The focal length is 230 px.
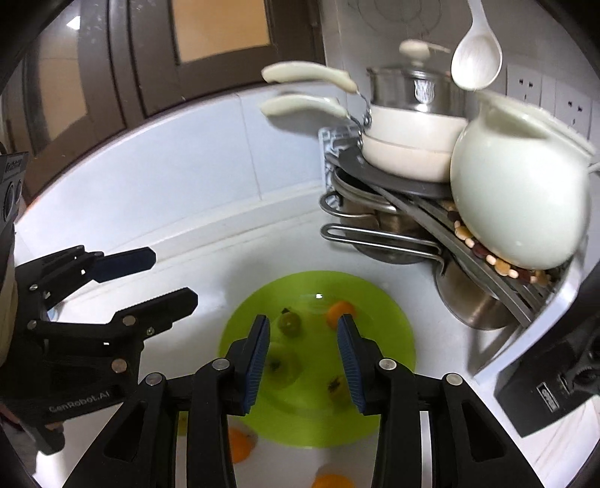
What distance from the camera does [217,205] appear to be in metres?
0.399

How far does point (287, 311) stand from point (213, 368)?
0.219 m

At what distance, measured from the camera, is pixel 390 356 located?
22.2cm

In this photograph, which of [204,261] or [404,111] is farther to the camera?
[204,261]

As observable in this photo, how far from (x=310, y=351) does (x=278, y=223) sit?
0.270m

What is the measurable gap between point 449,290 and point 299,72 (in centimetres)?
34.5

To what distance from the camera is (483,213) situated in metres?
0.138

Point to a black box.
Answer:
[544, 390]

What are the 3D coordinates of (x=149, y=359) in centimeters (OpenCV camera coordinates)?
(-21.6, 14.3, 24.9)

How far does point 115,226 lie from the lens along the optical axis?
33.2cm

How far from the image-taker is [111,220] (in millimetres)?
322

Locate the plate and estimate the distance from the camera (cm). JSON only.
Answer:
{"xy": [379, 304], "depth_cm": 26.9}

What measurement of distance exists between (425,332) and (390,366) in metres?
0.218

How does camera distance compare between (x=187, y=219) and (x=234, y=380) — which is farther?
(x=187, y=219)

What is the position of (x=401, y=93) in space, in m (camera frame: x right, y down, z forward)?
(0.116, -0.196, 0.206)

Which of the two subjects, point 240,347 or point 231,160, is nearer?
point 240,347

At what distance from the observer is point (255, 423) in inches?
7.03

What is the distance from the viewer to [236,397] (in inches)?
2.60

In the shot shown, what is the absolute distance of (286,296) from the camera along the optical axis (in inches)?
11.81
